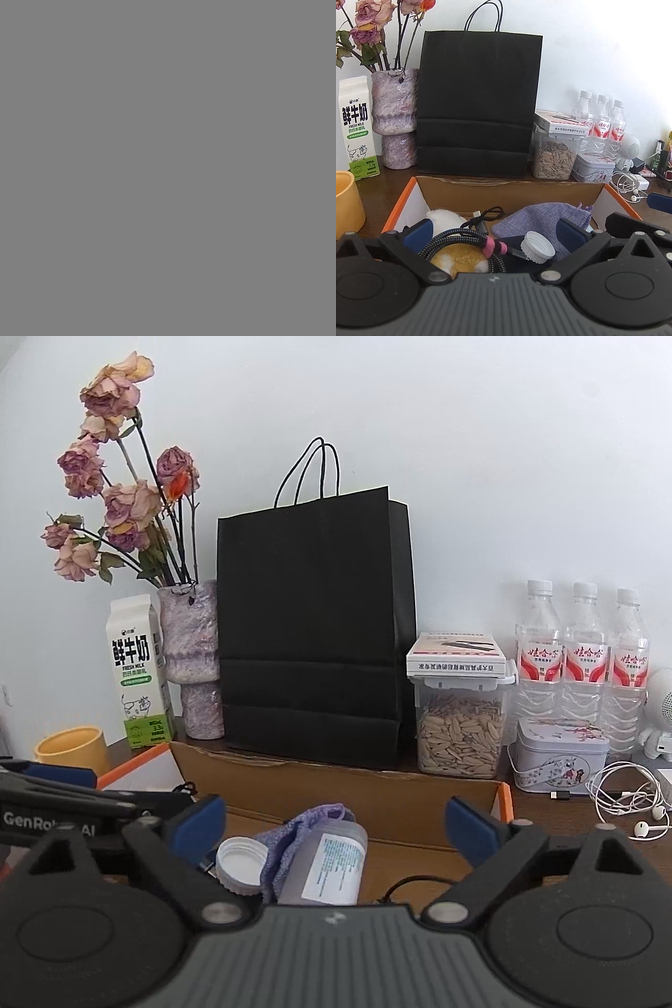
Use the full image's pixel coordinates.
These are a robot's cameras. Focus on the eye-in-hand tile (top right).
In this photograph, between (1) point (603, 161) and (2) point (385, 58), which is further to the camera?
(1) point (603, 161)

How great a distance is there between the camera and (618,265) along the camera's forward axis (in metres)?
0.06

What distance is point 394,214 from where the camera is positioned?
185 mm

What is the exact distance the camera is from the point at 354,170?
341 mm

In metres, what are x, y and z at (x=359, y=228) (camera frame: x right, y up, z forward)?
(-0.226, -0.095, 0.230)

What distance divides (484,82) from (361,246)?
368 mm

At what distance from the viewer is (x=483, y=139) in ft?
1.35

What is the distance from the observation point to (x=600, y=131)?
48.9 centimetres

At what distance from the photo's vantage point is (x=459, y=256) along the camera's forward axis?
0.16m

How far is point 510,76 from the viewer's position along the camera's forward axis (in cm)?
36.0

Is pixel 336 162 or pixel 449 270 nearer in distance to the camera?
pixel 449 270

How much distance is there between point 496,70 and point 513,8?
22.7 cm

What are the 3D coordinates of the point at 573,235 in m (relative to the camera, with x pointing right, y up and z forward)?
(0.043, -0.042, 0.110)

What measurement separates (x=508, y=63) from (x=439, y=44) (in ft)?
0.49

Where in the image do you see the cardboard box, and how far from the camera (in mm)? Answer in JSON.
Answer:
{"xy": [509, 190], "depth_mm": 293}

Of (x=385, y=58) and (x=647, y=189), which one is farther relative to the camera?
(x=647, y=189)

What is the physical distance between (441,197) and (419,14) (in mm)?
297

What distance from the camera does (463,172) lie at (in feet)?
1.43
